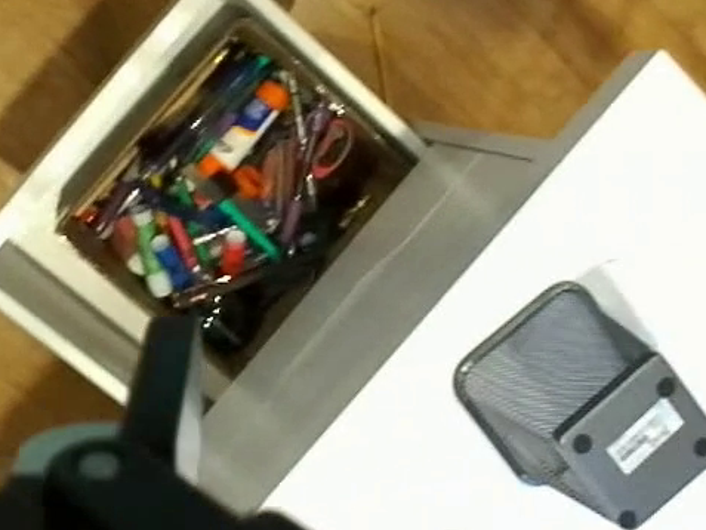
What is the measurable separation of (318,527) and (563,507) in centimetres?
15.0

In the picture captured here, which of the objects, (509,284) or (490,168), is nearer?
(509,284)

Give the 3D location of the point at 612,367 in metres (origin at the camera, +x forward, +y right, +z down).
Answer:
(0.587, 0.137, 0.054)

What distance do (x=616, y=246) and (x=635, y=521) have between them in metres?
0.159

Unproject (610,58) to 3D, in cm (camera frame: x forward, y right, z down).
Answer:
(146.8, 34.2, -27.7)

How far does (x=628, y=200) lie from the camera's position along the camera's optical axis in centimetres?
64.1

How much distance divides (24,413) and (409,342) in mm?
849

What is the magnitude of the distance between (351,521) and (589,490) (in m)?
0.142

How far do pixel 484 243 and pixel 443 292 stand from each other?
38 mm

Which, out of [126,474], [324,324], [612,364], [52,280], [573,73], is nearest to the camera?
[126,474]

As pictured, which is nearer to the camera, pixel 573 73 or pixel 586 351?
pixel 586 351

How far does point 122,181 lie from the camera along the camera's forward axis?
921mm

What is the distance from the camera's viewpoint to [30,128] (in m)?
1.284

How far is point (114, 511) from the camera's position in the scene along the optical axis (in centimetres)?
10.7

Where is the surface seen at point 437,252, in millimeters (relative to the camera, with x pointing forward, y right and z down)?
(715, 54, -8)

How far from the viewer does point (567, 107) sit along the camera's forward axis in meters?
1.468

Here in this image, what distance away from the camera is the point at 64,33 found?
1.275 metres

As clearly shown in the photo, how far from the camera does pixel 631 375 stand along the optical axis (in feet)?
1.865

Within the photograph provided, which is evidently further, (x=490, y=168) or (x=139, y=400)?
(x=490, y=168)

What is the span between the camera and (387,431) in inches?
24.94

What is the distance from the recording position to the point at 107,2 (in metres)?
1.279

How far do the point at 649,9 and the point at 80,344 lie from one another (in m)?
0.949

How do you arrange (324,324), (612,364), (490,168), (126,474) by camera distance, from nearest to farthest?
(126,474) < (612,364) < (490,168) < (324,324)
